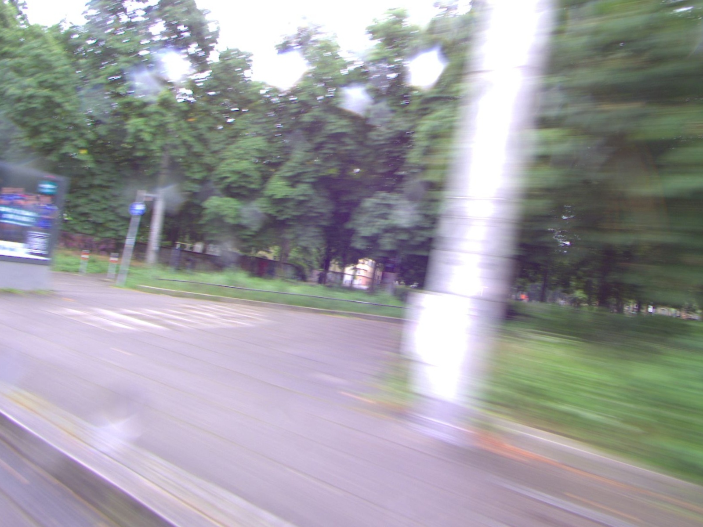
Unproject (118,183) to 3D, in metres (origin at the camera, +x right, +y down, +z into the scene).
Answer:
(-12.14, -4.00, 23.39)

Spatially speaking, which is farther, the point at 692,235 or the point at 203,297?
the point at 203,297

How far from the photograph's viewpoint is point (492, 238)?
152 inches

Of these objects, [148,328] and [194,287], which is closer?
[148,328]

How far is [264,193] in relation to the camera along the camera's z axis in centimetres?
2313

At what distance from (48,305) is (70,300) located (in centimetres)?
93

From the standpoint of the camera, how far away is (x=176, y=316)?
9030 millimetres

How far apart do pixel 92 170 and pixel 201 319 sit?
1744cm

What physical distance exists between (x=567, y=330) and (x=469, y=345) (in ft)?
19.4

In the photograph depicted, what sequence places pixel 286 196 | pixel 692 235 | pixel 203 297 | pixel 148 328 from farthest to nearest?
pixel 286 196
pixel 203 297
pixel 148 328
pixel 692 235

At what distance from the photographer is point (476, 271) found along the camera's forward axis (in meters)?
3.80

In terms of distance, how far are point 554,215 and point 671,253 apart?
905cm

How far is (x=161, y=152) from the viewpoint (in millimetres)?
25971

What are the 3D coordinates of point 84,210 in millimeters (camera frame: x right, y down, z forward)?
(-13046, -2473, 21982)

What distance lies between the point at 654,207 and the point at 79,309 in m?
9.70

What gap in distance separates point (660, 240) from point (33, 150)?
27.5m

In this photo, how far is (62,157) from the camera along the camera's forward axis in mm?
22851

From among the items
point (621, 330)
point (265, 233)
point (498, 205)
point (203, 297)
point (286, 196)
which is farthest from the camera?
point (265, 233)

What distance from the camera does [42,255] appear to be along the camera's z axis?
998 centimetres

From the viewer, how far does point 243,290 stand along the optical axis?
14046mm

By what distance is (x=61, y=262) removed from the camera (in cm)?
1833

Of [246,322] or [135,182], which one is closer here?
[246,322]

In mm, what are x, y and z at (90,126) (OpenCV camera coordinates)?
(-14550, -7384, 25235)
